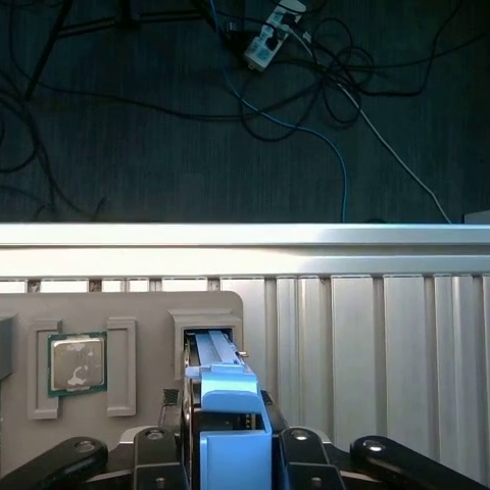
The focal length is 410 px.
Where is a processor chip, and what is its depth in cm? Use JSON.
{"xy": [78, 361], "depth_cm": 25.1}
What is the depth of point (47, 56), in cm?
101.3
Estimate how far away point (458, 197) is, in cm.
120.3
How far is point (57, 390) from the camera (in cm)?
24.9
